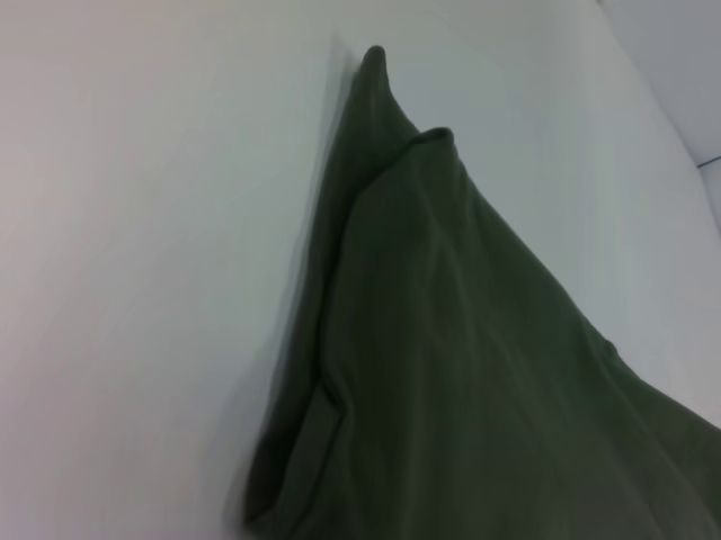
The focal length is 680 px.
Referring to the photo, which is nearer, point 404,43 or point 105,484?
point 105,484

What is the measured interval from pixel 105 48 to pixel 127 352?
0.301 ft

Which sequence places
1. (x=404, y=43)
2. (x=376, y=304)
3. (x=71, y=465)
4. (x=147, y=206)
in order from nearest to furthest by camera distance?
(x=71, y=465) < (x=147, y=206) < (x=376, y=304) < (x=404, y=43)

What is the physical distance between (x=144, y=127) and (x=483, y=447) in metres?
0.153

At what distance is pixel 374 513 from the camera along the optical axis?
19.0 centimetres

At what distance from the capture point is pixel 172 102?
21.8 centimetres

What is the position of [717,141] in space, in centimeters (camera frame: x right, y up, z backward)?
(57.4, 21.2, -109.5)

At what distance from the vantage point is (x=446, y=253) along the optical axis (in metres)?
0.262

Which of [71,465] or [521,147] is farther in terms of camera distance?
[521,147]

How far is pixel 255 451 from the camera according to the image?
0.654ft

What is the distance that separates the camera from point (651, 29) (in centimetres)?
94.1

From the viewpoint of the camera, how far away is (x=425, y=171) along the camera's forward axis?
0.273 m

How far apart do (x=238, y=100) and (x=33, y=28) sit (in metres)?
0.073

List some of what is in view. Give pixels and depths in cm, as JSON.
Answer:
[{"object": "cloth", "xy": [473, 370], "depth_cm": 25.0}]

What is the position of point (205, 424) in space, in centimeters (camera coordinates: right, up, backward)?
(-4.1, -4.1, -19.0)

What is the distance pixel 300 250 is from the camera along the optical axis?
24.2cm

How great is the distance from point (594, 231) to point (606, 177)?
11.6 cm

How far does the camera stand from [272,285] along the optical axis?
22.6 cm
